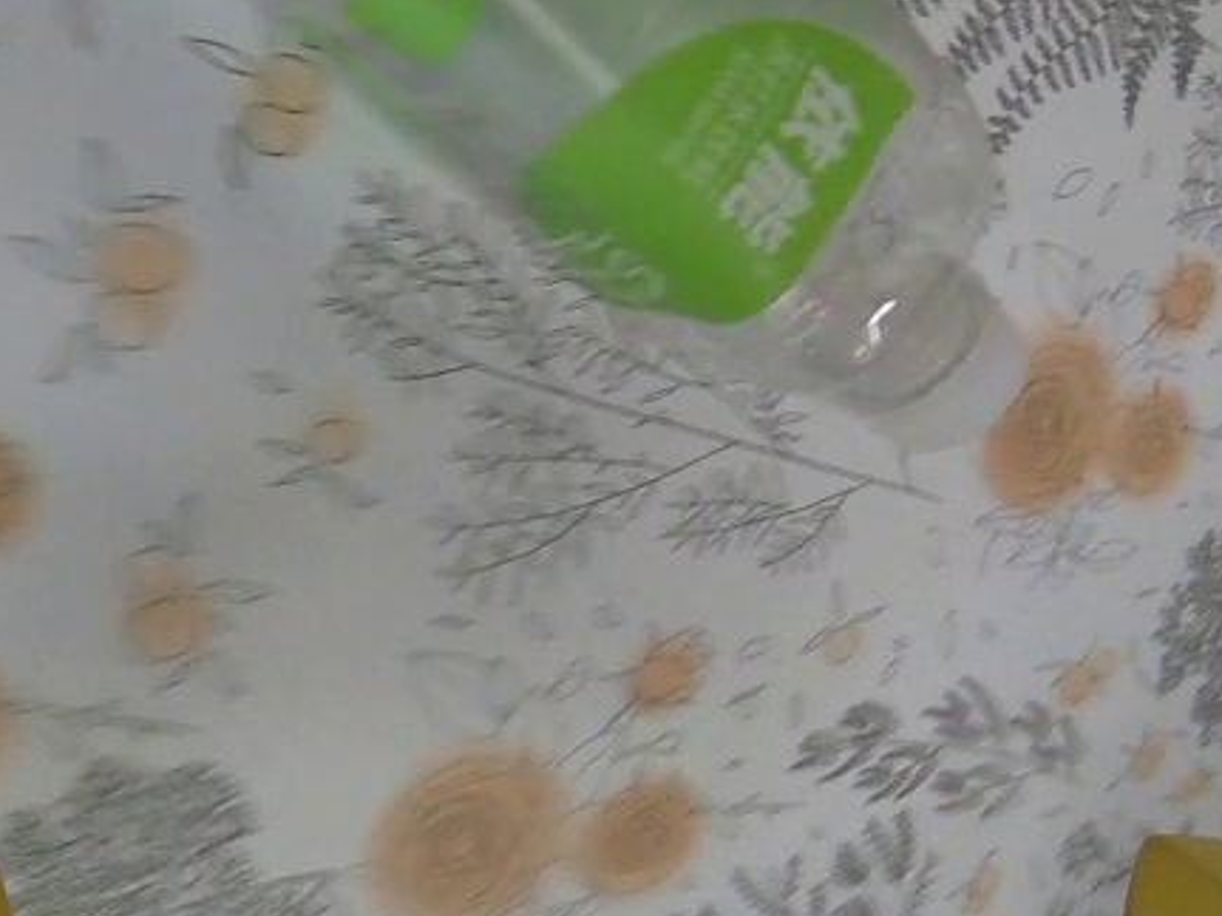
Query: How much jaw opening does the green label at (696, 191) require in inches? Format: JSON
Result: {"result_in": 2.1}
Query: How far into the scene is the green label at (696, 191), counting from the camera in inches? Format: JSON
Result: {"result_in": 6.0}
